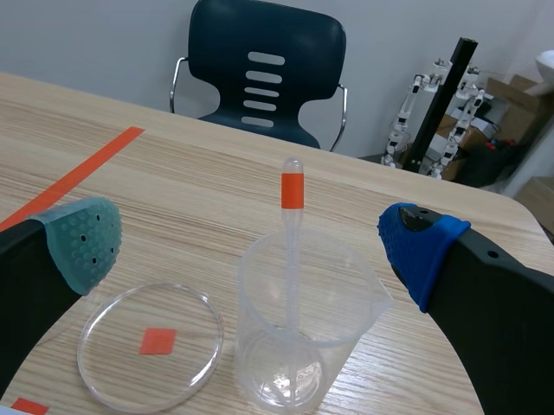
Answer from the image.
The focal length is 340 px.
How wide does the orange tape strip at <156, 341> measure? 21 mm
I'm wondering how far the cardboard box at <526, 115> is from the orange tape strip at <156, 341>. 2385 mm
